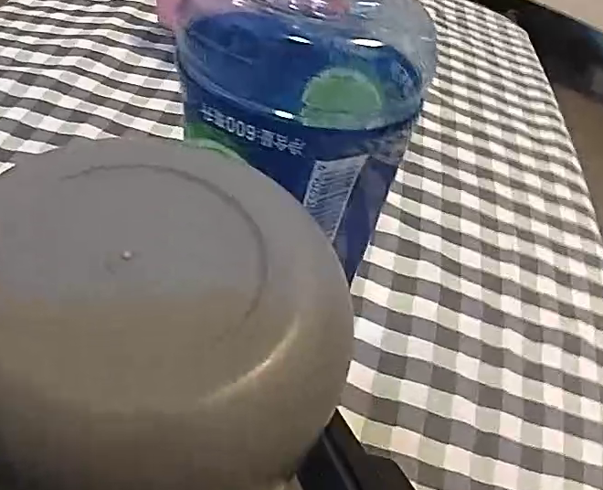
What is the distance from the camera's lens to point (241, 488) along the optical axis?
2.91 inches

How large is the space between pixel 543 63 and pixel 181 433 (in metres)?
1.914

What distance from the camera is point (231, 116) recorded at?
5.23 inches

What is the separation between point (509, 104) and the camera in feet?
1.153

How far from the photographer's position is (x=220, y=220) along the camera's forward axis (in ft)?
0.292

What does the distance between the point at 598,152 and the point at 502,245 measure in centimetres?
142.1

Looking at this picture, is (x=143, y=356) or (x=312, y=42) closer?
(x=143, y=356)

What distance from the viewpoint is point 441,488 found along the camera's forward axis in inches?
6.43

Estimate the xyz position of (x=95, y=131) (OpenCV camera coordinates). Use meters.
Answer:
(-0.095, -0.054, 0.247)

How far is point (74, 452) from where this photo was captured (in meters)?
0.064

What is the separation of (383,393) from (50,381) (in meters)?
0.138

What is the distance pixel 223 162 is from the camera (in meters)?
0.098

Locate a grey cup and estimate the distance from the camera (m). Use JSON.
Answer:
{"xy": [134, 358], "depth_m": 0.071}

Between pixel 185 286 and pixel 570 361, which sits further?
pixel 570 361

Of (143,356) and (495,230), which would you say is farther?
(495,230)

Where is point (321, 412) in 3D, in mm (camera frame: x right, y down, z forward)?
(4, 25, 82)

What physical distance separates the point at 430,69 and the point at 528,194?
16.9cm

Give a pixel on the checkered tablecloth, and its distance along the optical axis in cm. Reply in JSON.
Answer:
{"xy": [482, 331], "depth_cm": 21.4}

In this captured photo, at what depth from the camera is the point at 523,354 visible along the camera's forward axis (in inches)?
8.28
